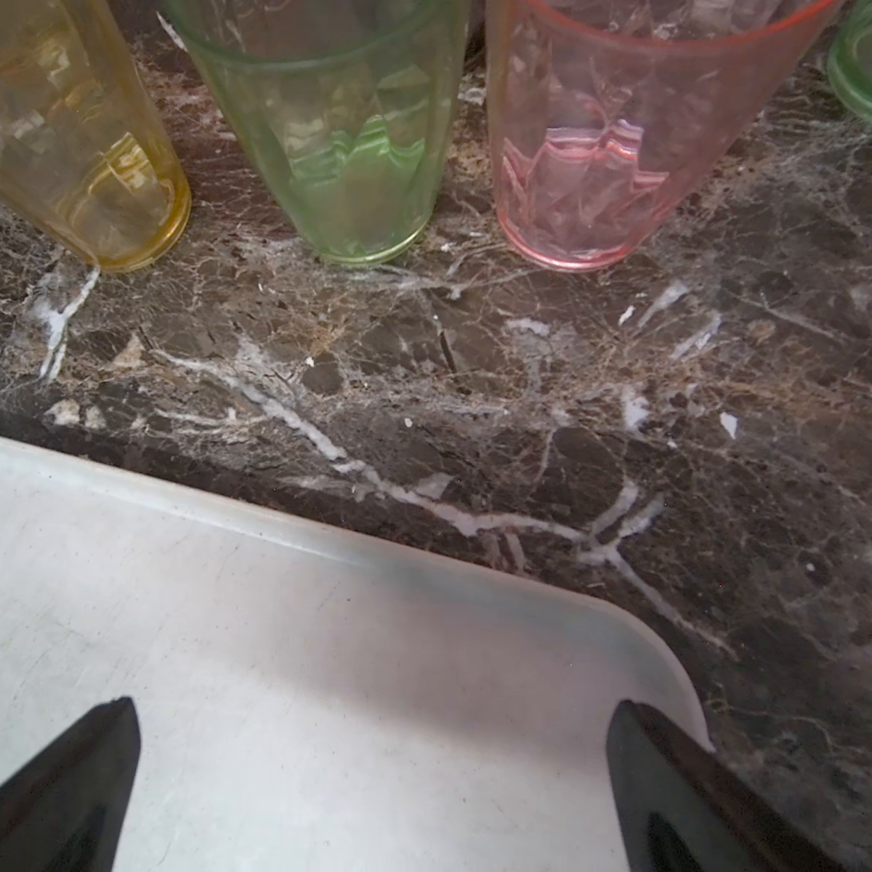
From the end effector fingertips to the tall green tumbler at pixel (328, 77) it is 13.6 cm.
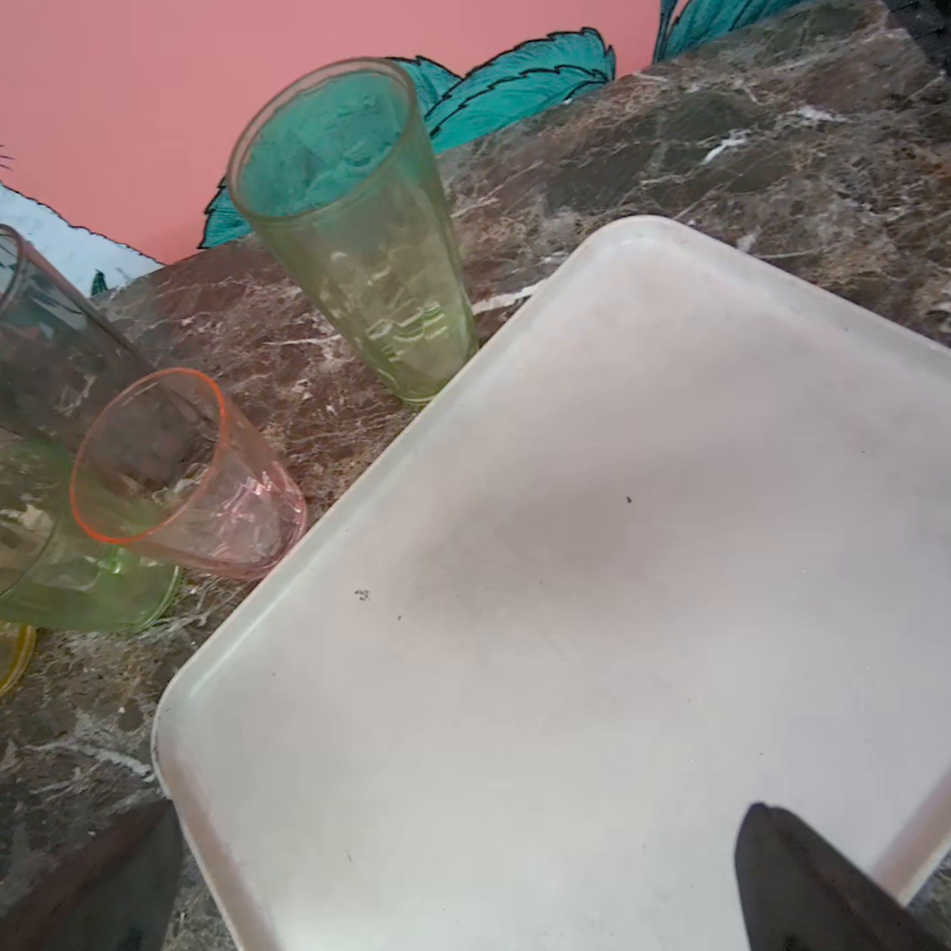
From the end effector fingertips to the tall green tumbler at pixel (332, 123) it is 27.3 cm.
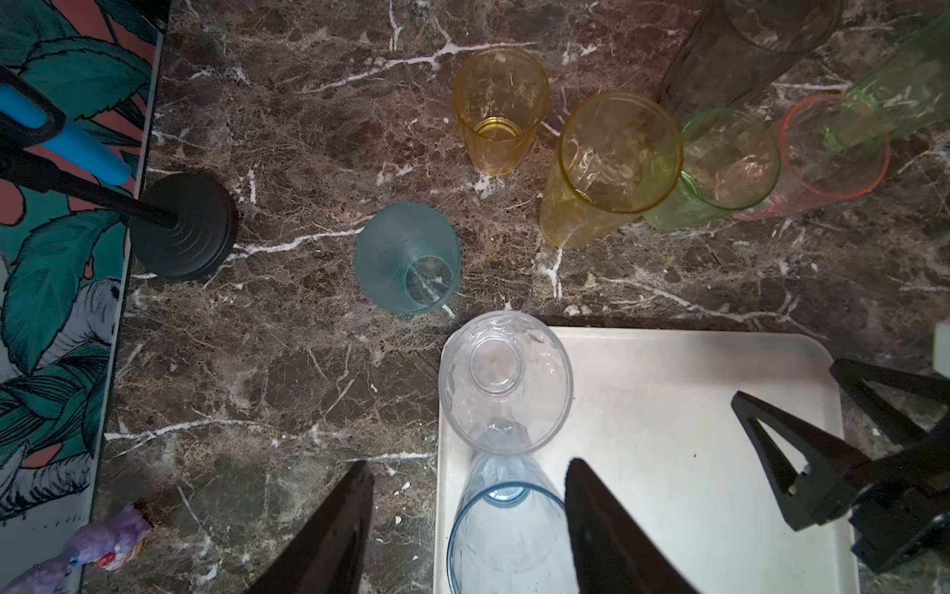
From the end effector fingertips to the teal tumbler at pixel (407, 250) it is 18.0 cm.
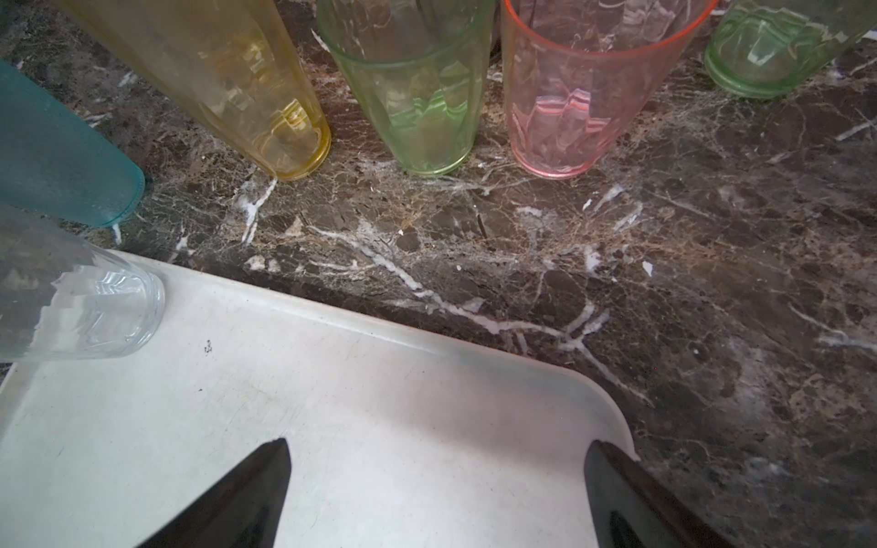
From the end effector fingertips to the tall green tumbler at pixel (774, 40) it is 27.2 cm.
